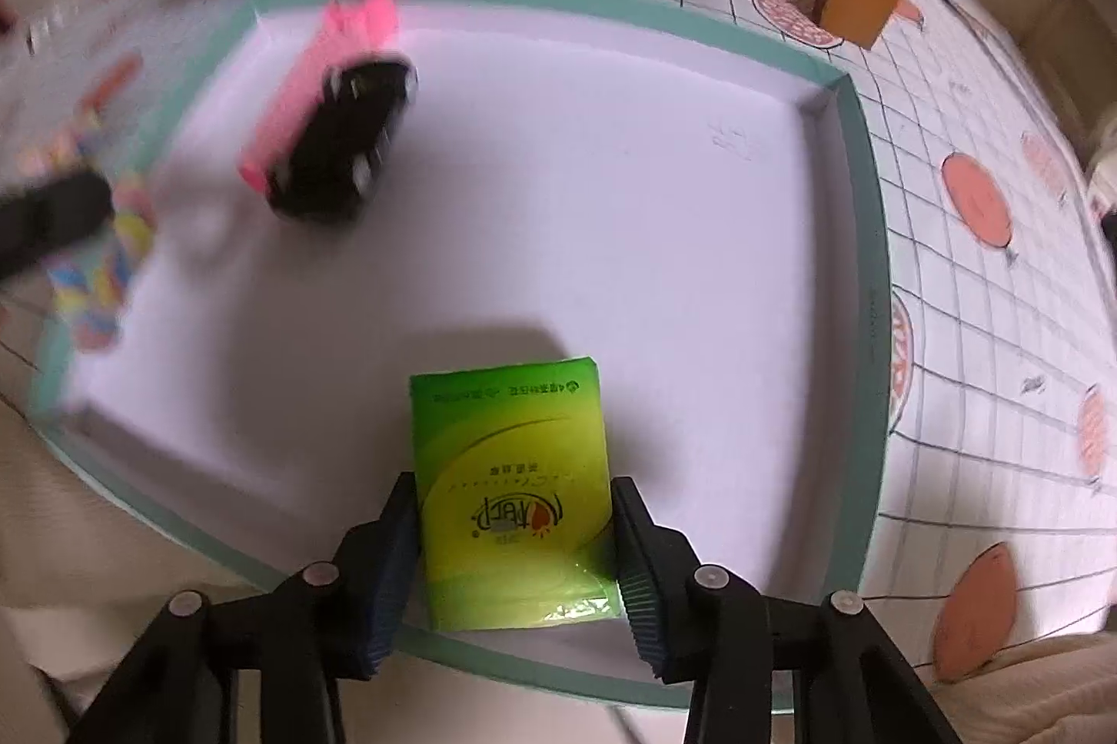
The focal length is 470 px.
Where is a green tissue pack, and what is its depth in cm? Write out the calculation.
Position in the image: (512, 463)
Endpoints: (419, 505), (608, 487)
Span in the image = sqrt((608 - 419)^2 + (505 - 487)^2) = 190 px
True span ≈ 4.4 cm
Distance from the camera = focal length * true span / span in the image = 470 * 4.4 / 190 = 10.9 cm
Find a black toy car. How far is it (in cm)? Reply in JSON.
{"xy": [329, 175], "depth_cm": 13.2}
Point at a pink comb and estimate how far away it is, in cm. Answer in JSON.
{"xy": [354, 30], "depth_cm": 15.9}
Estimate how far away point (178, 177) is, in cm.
17.1
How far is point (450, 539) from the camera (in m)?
0.102
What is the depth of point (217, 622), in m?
0.063
